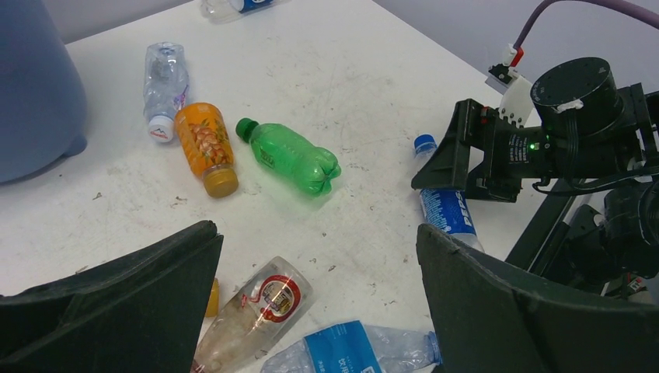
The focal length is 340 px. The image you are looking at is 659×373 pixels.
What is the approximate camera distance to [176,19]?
0.596 meters

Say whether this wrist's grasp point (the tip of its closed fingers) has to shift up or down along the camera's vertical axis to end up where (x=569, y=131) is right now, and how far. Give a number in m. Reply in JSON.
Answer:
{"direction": "up", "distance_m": 0.068}

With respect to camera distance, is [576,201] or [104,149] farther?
[576,201]

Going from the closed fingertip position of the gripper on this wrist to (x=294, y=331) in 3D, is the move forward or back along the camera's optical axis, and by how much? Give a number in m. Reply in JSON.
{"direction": "forward", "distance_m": 0.214}

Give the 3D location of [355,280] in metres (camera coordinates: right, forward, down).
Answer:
(0.033, 0.403, 0.108)

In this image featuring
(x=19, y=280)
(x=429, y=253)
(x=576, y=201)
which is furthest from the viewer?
(x=576, y=201)

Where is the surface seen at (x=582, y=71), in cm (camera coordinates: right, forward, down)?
(21.2, 27.6, -9.9)

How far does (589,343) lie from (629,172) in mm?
331

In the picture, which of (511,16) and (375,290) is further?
(511,16)

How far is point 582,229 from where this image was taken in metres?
0.481

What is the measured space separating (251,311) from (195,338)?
0.206 meters

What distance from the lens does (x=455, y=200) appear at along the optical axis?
420mm

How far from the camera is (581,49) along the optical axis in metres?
0.571

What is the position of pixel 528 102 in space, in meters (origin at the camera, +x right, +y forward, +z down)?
(0.231, 0.383, -0.101)

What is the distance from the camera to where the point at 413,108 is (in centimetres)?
57.3

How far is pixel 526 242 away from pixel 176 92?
0.538 metres

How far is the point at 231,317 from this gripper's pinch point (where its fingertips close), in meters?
0.221

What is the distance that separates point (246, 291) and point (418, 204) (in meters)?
0.263

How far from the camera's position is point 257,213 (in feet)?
1.408

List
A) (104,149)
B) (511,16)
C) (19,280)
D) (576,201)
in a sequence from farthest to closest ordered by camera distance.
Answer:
(511,16) → (576,201) → (104,149) → (19,280)

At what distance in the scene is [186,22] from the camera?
59.6 cm

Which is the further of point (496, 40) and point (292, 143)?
point (496, 40)

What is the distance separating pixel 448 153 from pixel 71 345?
392 mm

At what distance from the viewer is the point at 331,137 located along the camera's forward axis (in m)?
0.511

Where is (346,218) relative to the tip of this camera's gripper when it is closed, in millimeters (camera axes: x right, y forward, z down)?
(31, 295, 20)

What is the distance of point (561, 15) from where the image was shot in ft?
1.854

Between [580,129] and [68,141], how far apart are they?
54.8 cm
